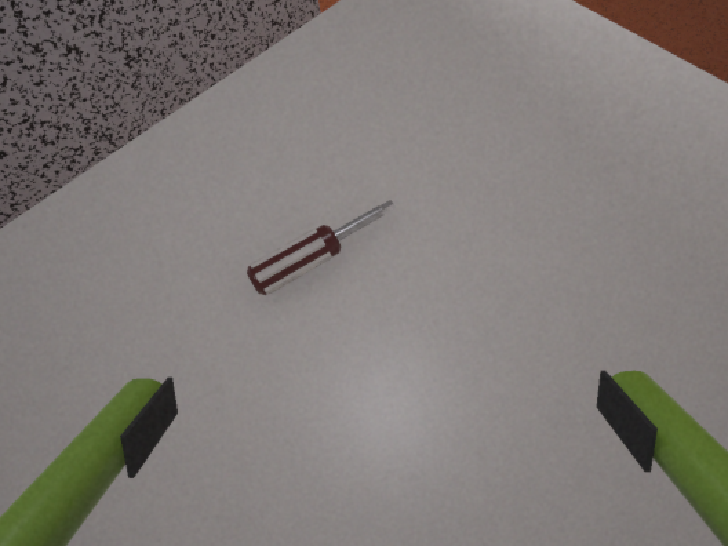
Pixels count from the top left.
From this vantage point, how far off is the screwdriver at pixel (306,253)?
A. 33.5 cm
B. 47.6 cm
A.
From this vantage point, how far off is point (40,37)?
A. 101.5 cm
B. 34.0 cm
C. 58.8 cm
C.
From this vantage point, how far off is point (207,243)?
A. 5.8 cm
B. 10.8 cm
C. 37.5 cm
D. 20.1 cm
C.
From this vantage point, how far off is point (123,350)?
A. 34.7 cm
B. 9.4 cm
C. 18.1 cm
A.
